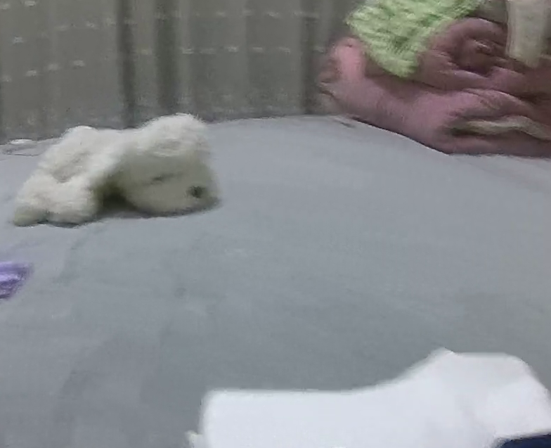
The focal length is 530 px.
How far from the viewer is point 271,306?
0.379 m

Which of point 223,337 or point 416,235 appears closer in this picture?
point 223,337

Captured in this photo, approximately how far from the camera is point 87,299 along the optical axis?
39.8 cm

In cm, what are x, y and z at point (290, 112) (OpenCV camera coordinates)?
(6.6, -52.2, 243.3)

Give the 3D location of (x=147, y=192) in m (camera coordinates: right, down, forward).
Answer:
(-0.150, -0.041, 0.619)

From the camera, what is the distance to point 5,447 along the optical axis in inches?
8.90

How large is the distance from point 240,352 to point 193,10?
7.202 ft

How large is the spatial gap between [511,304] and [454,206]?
283 mm

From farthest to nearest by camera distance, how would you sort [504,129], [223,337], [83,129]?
[504,129]
[83,129]
[223,337]

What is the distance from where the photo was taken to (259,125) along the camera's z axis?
137.2 centimetres

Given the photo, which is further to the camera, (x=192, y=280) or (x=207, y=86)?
(x=207, y=86)

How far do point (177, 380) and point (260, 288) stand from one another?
134mm

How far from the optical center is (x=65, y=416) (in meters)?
0.253

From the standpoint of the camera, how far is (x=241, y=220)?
1.913 ft

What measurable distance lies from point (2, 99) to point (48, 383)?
7.364 ft

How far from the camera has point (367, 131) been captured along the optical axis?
1282 mm

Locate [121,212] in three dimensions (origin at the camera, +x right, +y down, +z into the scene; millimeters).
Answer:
(-185, -19, 625)

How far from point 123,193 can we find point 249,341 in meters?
0.362

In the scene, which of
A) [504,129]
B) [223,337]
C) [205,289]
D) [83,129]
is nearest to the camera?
[223,337]

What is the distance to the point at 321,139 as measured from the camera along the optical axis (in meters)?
1.141

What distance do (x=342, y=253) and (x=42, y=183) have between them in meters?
0.406

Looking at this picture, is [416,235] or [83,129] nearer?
[416,235]

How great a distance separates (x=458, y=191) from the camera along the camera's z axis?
2.347 ft
